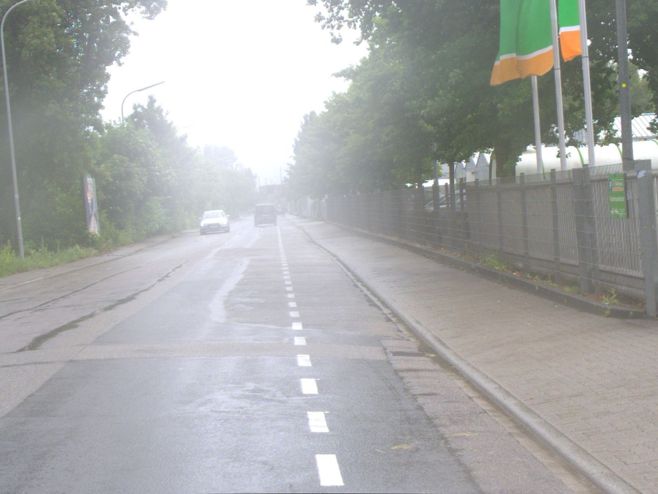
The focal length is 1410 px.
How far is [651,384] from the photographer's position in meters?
11.3

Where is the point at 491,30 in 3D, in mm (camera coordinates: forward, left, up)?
(28531, -3280, 4346)

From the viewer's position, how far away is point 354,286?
2784 cm

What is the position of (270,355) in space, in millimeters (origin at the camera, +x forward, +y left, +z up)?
(14709, 608, -1128)

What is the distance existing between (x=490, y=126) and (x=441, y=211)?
7.54 metres

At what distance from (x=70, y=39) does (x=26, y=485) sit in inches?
2129

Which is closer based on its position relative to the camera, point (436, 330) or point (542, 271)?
point (436, 330)

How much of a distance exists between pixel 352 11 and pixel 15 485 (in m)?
21.4

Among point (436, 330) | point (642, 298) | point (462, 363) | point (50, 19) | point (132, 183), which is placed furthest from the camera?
point (132, 183)

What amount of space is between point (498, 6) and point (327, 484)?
71.4 feet

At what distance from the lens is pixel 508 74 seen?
1091 inches

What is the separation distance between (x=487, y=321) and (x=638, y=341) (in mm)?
4231

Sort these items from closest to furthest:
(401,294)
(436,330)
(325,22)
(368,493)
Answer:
(368,493)
(436,330)
(401,294)
(325,22)

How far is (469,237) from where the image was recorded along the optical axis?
3128 centimetres

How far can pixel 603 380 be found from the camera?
11.7 m

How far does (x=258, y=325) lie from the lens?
18473 millimetres

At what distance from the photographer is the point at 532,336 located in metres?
16.3

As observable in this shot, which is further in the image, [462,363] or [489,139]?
[489,139]

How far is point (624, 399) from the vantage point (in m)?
10.8

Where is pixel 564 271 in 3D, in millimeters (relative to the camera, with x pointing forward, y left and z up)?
(20572, -3425, -350)

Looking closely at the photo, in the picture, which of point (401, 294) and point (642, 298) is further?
point (401, 294)

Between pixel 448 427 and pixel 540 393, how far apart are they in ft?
5.14

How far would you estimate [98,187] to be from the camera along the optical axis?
201ft
